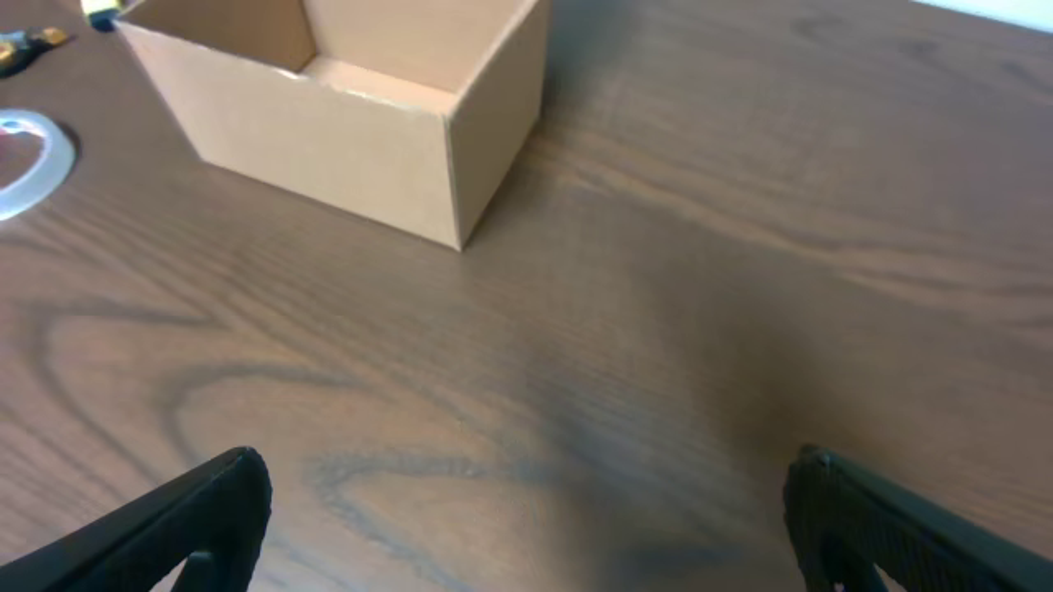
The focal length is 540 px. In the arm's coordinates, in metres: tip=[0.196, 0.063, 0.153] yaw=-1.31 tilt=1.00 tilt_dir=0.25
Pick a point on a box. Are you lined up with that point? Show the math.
Box: pixel (356, 99)
Where the gripper would land if it went straight down: (515, 578)
Gap right in the picture: about -0.079 m
Gap up in the picture: about 0.189 m
Picture right, in the arm's axes = (cos(yaw), sin(yaw)) = (cos(-1.31), sin(-1.31)) = (0.258, -0.966)
Picture up, in the arm's axes = (-sin(yaw), cos(yaw)) = (0.966, 0.258)
Move = gap right * picture right + gap up * picture up = -0.079 * (0.258, -0.966) + 0.189 * (0.966, 0.258) = (0.162, 0.125) m
New position = tip + move = (0.196, 0.063) + (0.162, 0.125) = (0.358, 0.188) m
Length of the move = sqrt(0.162^2 + 0.125^2) = 0.205 m
Lined up (within 0.02 m)? 0.205 >= 0.02, so no
